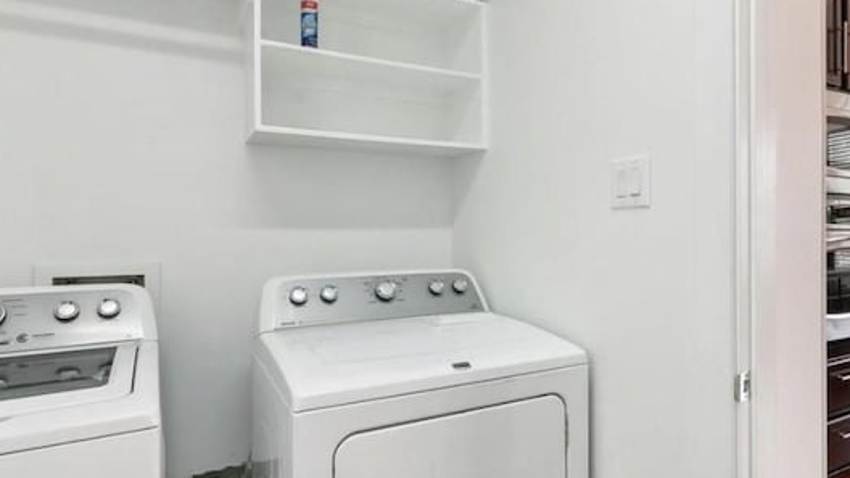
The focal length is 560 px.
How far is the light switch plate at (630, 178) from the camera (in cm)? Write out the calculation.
Endpoints: (631, 156), (631, 209)
True size ≈ 12.2 cm
Apparent size = 209 − 156 = 53 px
Depth = focal length × true size ÷ apparent size = 560 × 12.2 ÷ 53 = 128.9 cm
